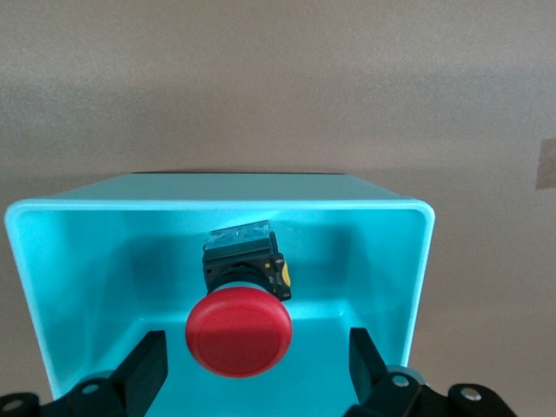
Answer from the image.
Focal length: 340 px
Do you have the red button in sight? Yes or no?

Yes

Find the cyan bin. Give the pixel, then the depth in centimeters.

[418, 261], 12.5 centimeters

